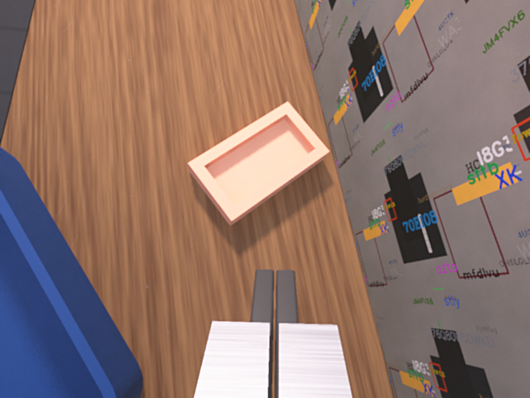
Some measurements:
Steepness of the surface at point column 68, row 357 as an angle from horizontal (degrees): 0
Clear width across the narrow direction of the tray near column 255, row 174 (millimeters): 37
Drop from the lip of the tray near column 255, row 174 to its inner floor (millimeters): 8
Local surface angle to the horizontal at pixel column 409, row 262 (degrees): 90
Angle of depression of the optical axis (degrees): 71
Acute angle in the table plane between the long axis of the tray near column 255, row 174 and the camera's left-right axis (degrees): 38
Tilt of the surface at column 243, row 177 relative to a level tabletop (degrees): 0
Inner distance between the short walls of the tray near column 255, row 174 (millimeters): 79
